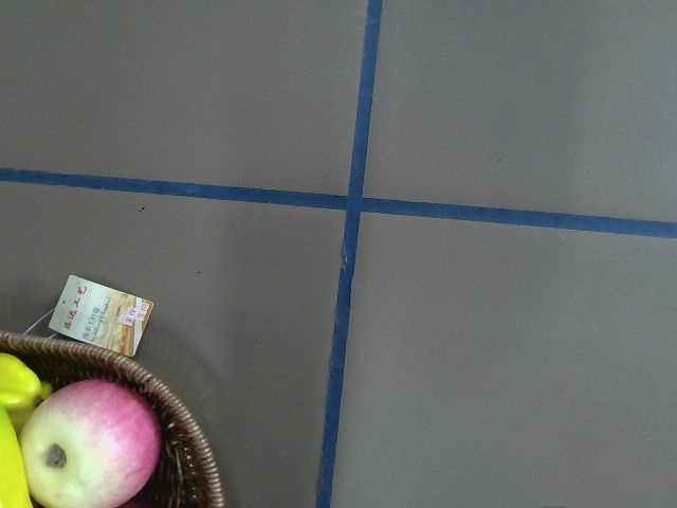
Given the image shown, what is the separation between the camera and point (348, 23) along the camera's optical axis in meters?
0.351

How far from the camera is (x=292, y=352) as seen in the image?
35.0cm

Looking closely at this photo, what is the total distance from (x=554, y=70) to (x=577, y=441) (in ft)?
0.818

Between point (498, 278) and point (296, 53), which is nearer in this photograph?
point (498, 278)

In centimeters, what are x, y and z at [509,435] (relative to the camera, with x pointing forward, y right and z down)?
(33.0, 11.4, 12.4)

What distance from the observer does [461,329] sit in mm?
335

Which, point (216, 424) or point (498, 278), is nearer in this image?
point (498, 278)

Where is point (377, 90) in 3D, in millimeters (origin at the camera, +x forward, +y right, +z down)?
(347, 26, -115)

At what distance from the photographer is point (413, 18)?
1.130 feet

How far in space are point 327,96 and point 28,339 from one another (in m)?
0.263

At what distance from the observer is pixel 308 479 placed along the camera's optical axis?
1.137 feet

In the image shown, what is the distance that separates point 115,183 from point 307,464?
0.825ft

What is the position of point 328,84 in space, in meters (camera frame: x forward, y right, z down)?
(0.351, -0.008, -0.121)

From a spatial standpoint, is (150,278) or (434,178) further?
(150,278)

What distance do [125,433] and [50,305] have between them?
5.49 inches

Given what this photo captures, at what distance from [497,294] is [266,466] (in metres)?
0.204

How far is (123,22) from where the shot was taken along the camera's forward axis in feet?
1.227

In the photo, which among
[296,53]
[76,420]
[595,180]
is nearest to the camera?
[76,420]

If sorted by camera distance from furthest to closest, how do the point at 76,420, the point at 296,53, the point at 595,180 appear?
the point at 296,53, the point at 595,180, the point at 76,420

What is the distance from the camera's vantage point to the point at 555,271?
12.89 inches

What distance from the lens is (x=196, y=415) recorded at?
0.358 m

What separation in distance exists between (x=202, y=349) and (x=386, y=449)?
149mm

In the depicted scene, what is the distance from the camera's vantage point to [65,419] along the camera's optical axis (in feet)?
0.944
